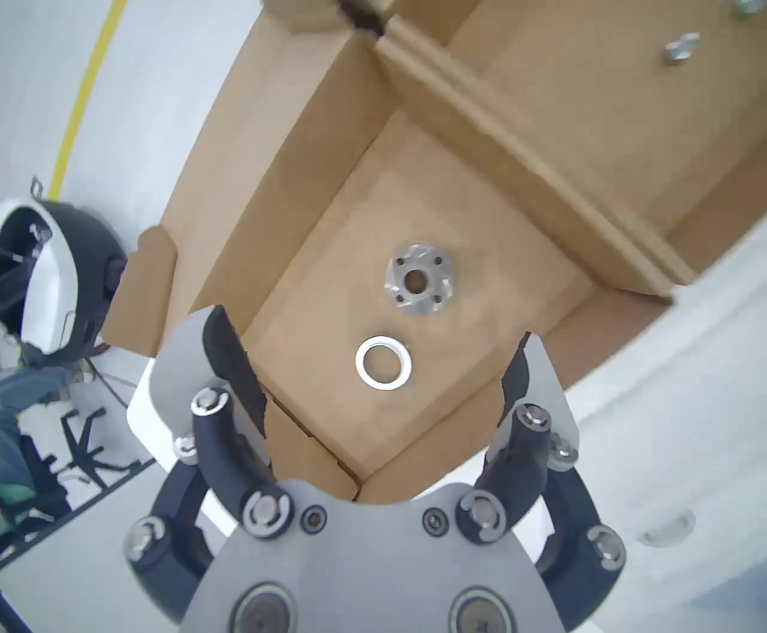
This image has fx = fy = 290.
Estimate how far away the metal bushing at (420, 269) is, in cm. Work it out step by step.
Real span ≈ 5.6 cm
Opposite edges: (420, 244), (420, 313)
Apparent span = 313 - 244 = 69 px
Distance from the camera = focal length * real span / apparent span = 290 * 5.6 / 69 = 23.5 cm
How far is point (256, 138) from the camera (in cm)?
20.2
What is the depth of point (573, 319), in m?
0.20
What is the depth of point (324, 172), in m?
0.22
